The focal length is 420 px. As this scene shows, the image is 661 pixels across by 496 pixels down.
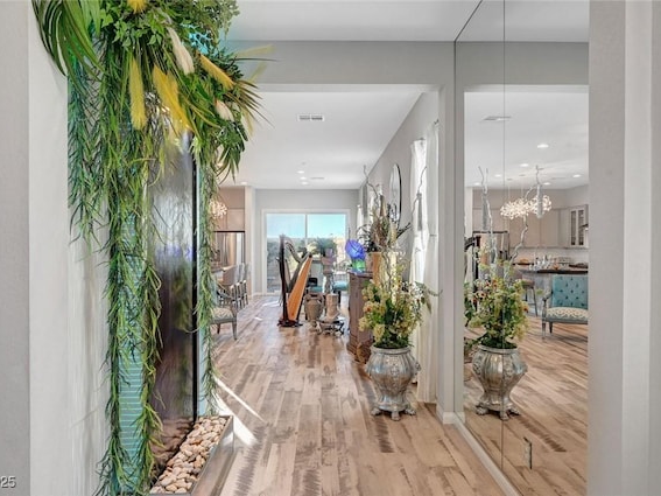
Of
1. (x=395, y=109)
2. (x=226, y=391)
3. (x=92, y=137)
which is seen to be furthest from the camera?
(x=395, y=109)

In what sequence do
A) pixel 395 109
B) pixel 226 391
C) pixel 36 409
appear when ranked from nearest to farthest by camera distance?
pixel 36 409, pixel 226 391, pixel 395 109

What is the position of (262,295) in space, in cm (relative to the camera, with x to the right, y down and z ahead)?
(-177, 125, 1085)

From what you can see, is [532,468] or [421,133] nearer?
[532,468]

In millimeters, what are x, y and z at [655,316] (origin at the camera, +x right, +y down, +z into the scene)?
(917, 194, 1191)

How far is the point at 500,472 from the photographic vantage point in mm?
2386

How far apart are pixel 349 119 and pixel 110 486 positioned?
4.44m

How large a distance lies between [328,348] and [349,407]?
206 centimetres

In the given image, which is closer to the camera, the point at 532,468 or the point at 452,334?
the point at 532,468

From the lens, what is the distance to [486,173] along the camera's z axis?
2.54 metres

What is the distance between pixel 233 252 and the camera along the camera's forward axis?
10557 mm

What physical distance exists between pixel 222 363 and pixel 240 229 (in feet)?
21.0

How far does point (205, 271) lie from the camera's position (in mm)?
2362

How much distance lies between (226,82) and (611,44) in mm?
1304

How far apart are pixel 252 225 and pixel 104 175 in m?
9.48

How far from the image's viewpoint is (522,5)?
2146 mm

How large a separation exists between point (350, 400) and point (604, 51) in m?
3.07

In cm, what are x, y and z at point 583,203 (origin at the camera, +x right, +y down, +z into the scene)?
(91, -16, 151)

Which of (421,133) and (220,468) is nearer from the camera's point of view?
(220,468)

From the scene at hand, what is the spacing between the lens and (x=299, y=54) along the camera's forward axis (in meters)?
3.13

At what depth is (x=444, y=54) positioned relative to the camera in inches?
126

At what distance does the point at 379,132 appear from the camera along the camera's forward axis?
18.4 ft

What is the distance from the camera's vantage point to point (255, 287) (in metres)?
11.0
